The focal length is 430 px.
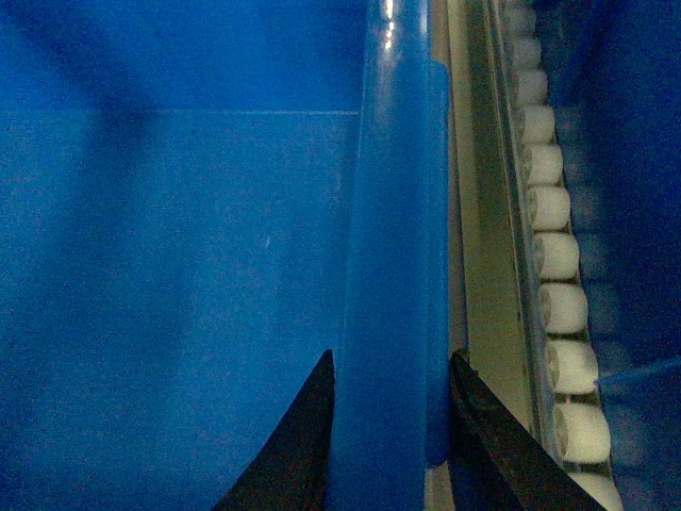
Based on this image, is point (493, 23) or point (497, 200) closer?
point (497, 200)

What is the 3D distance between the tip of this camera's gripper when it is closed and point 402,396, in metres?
0.027

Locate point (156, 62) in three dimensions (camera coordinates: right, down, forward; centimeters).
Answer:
(-11.9, -12.3, 25.9)

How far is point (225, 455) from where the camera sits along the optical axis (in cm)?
21.4

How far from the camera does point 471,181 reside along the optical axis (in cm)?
31.5

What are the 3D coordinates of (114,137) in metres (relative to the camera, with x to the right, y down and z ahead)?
(-0.160, -0.085, 0.287)

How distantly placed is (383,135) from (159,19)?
0.198 m

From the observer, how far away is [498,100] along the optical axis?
34.3cm

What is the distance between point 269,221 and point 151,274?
0.077m

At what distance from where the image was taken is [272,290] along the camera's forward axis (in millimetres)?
240

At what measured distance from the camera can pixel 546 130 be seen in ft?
1.029

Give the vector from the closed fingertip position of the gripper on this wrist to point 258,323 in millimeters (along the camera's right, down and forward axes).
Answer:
(-61, 11, 138)

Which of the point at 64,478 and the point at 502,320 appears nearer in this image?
the point at 64,478

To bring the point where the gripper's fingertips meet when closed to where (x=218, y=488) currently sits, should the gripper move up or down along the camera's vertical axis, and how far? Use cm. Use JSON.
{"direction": "down", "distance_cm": 9.0}

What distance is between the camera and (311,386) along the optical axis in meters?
0.079

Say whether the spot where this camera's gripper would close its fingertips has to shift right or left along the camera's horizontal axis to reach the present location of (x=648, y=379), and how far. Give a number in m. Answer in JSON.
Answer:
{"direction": "right", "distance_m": 0.129}

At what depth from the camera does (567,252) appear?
269 mm

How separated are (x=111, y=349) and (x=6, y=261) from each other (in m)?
0.101

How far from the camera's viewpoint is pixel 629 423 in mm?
215

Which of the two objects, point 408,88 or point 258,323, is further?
point 258,323

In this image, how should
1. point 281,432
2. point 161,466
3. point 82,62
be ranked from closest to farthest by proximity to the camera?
point 281,432 → point 161,466 → point 82,62

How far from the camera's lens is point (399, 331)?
77 mm

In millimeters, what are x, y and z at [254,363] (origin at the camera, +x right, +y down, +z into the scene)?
(-52, 54, 230)

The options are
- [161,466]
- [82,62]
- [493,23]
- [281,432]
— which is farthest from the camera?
[493,23]

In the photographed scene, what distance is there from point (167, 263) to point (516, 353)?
0.724 ft

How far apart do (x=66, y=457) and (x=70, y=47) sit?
0.235 metres

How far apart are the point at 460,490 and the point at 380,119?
0.072m
